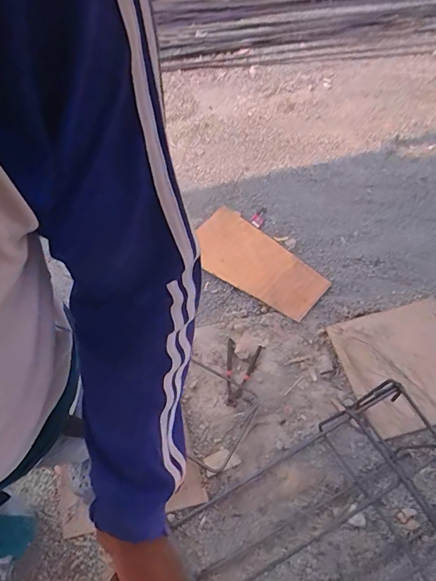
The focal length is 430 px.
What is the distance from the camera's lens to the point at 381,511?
1189mm

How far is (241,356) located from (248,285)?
308 mm

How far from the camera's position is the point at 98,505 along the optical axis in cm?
34.0

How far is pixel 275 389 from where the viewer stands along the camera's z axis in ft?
4.43

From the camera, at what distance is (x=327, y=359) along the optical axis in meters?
1.42

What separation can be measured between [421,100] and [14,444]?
2.36 metres

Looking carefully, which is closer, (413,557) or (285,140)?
(413,557)

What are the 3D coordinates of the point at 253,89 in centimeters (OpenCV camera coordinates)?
(13.9, -80.9, 185.4)

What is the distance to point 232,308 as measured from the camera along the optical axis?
1.49 m

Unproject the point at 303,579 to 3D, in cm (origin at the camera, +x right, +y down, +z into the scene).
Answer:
(22.7, 77.2, 108.7)

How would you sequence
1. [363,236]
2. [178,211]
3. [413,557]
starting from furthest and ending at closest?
[363,236] > [413,557] > [178,211]

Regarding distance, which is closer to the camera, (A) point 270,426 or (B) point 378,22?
(A) point 270,426

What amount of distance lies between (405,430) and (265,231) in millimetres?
834

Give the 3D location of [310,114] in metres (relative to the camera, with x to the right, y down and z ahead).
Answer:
(0.376, -0.717, 1.886)

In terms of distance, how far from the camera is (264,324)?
1.46 metres

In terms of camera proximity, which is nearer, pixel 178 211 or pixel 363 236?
pixel 178 211

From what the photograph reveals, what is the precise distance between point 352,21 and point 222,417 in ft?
7.61

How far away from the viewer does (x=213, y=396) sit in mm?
1315

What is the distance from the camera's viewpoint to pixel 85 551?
1.06 m

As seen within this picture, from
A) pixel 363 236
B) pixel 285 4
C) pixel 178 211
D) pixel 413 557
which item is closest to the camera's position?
pixel 178 211

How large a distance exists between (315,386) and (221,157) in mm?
972

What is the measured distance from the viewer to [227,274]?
1.62 metres

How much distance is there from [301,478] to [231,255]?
31.99 inches
